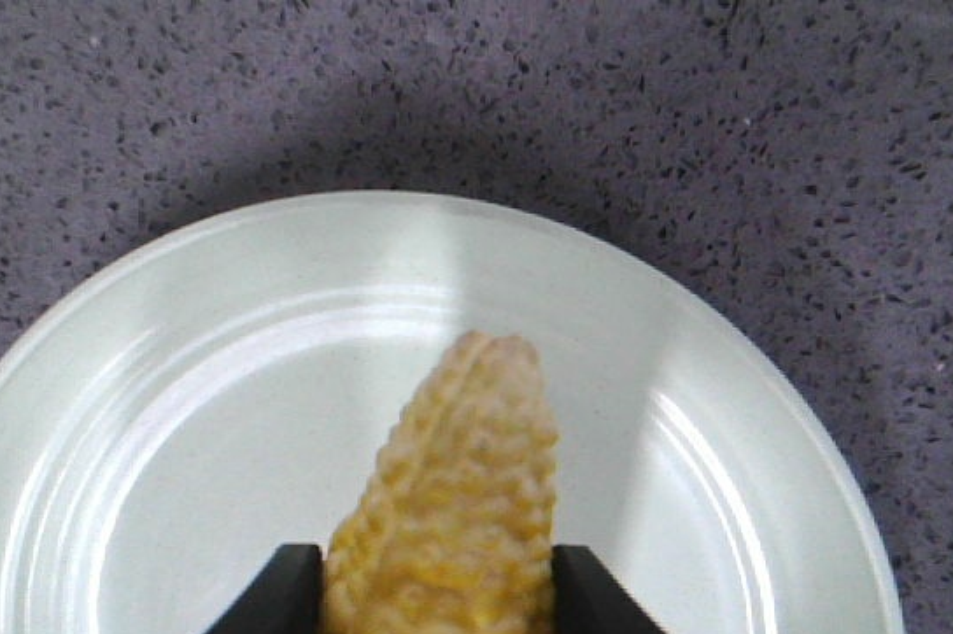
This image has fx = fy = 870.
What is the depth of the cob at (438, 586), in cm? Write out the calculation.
Physical span ≈ 2.8 cm
Edge pixels: (327, 586), (551, 588)
Span in the image = √((551 − 327)² + (588 − 586)²) = 224 px
Distance = focal length × physical span ÷ span in the image = 870 × 2.8 ÷ 224 = 10.9 cm
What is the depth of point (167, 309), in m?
0.170
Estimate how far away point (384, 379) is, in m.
0.180
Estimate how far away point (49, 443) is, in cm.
17.9
